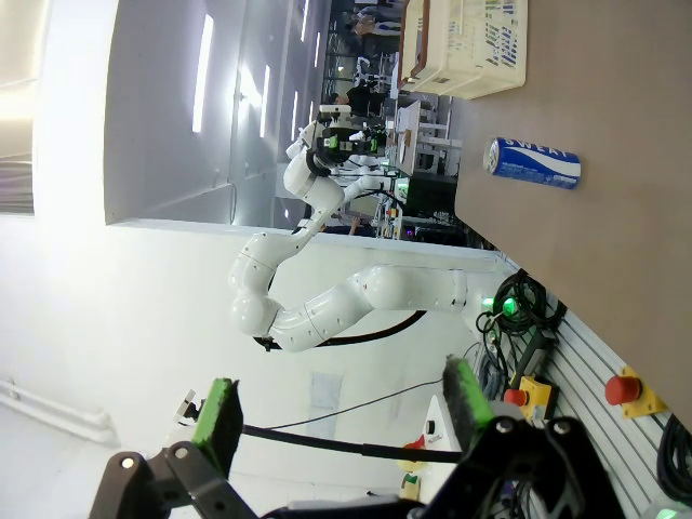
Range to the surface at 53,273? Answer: About 6.3 feet.
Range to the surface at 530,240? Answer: About 2.0 feet.
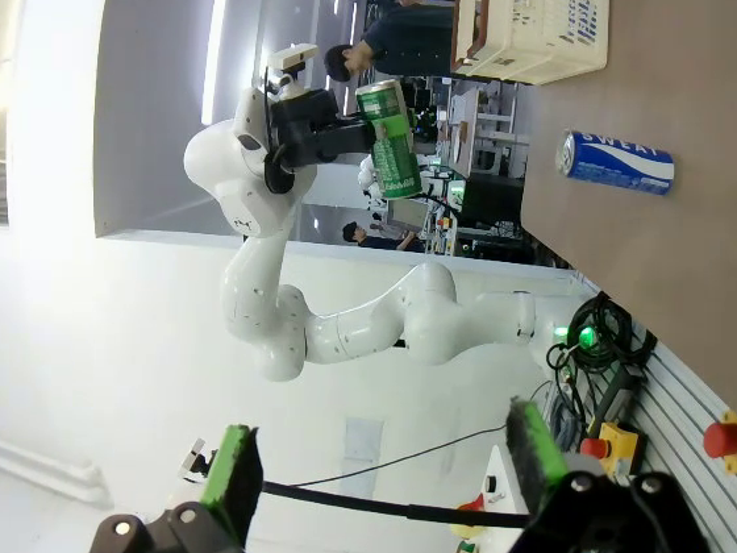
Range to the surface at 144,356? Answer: About 6.7 feet.
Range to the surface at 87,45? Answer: About 5.4 feet.
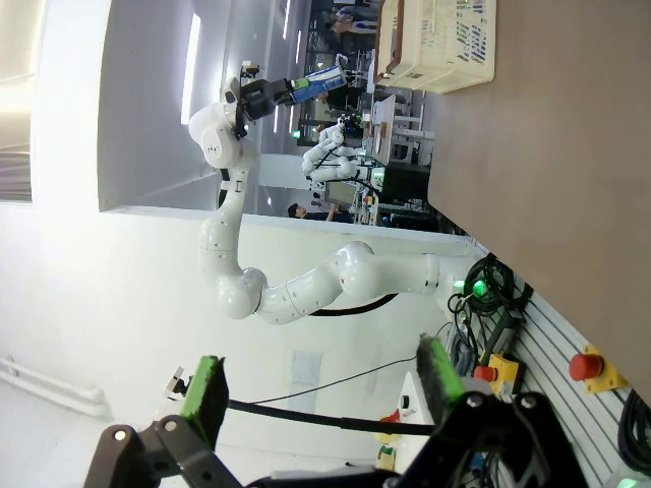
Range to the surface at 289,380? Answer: About 7.2 feet.
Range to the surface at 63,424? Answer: About 6.9 feet.
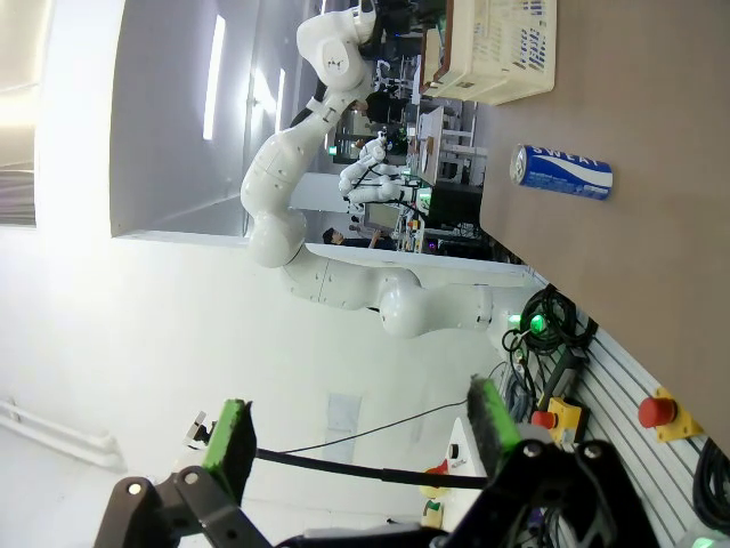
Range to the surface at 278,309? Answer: About 6.4 feet.
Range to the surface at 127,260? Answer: About 6.2 feet.
